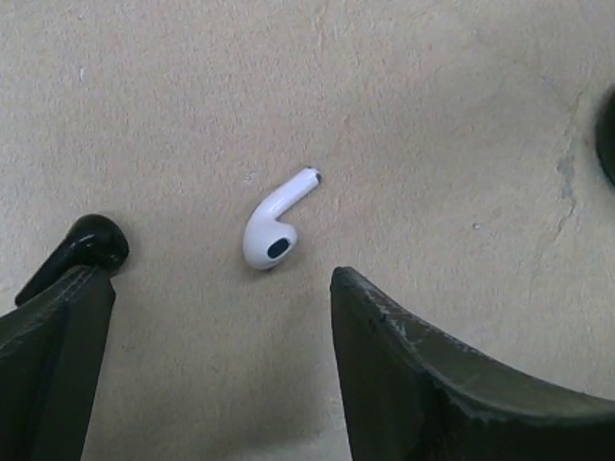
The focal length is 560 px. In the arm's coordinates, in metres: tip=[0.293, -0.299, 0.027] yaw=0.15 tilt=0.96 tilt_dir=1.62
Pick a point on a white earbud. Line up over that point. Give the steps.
White earbud: pixel (270, 239)
Where the gripper would land: (211, 279)
Offset right in the image ≈ 0.014 m
Offset up in the image ≈ 0.011 m
Image right, in the arm's axes = (cos(yaw), sin(yaw)) = (cos(0.15), sin(0.15)) = (0.989, 0.149)
Image up, in the arm's axes = (-sin(yaw), cos(yaw)) = (-0.149, 0.989)
Move = offset right · image right + offset up · image up = 0.014 · (0.989, 0.149) + 0.011 · (-0.149, 0.989) = (0.012, 0.013) m
Target = tip + move = (0.293, -0.299) + (0.012, 0.013) = (0.305, -0.286) m
Length of the move = √(0.012² + 0.013²) = 0.018 m
Lined up before the move (within 0.02 m)? 0.018 < 0.02, so yes
